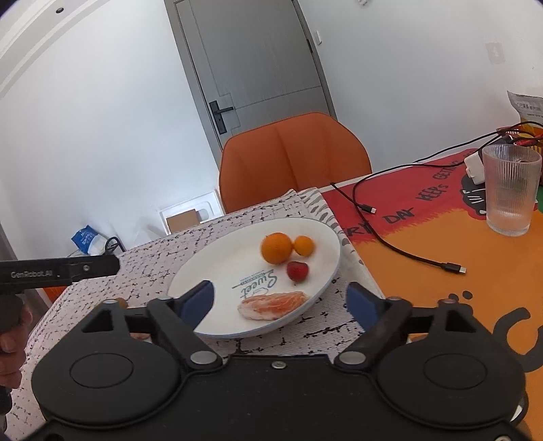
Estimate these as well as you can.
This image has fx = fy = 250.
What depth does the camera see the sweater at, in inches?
Not in frame
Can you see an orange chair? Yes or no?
Yes
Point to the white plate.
210,257
